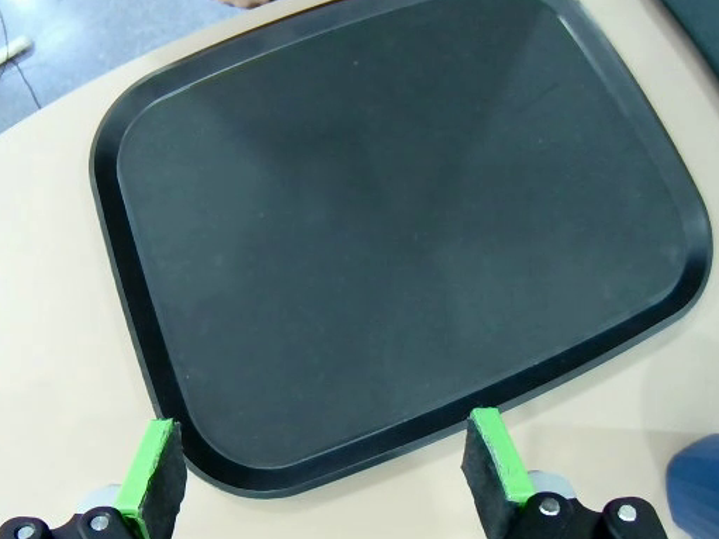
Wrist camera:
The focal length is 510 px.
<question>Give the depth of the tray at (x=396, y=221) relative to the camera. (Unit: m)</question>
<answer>Roughly 0.28 meters.</answer>
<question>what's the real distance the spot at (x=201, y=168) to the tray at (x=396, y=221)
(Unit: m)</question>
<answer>Roughly 0.12 meters.</answer>
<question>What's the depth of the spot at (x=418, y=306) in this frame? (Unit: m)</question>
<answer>Roughly 0.27 meters.</answer>
